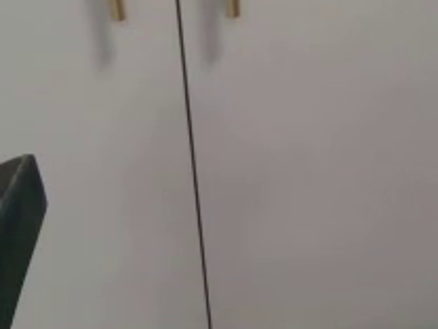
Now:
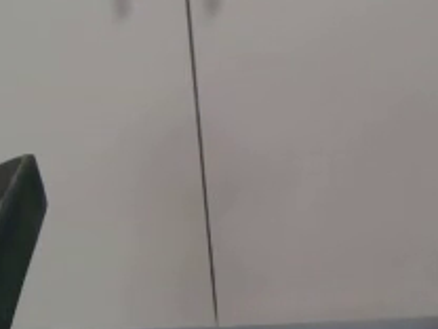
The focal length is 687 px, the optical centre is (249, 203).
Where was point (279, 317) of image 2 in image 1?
out of view
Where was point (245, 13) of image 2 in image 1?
[250, 62]
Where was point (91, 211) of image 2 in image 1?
[73, 280]
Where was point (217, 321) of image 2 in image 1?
out of view
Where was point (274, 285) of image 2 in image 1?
out of view
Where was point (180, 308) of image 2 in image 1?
out of view
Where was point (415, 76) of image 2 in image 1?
out of view
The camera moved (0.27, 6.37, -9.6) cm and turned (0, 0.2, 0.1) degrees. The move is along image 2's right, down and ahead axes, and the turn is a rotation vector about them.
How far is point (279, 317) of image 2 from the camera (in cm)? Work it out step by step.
Same point in image 1: out of view, so can't triangulate
Estimated depth ≈ 85.7 cm
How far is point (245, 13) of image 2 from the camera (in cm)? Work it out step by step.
Same point in image 1: (250, 62)
Lens distortion: small
Corrected for the turn = (250, 62) rotated by (0, -0.2, -0.1) degrees = (247, 62)
Disparity in y = 62 - 13 = 49 px
Pixels from centre = 62 - 203 = -141 px
Depth = (focal length · move down - pixels from centre · move ahead) / disparity = (687 · 6.37 - (-141) · (-9.6)) / 49 = (4376.19 - 1353.6) / 49 = 3022.59 / 49 = 61.7 cm
